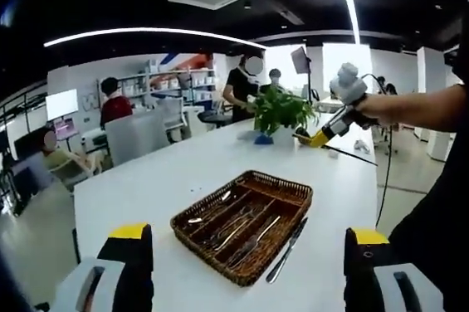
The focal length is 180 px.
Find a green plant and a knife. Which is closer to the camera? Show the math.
Green plant: at (278, 107), depth ≈ 88.2 cm
Knife: at (271, 277), depth ≈ 27.6 cm
Compare the depths: 27.6 < 88.2
Answer: knife
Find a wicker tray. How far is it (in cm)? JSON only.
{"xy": [260, 197], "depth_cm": 51.0}
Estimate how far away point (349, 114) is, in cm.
30.4
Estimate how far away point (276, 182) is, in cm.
58.0
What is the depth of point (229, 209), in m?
0.455
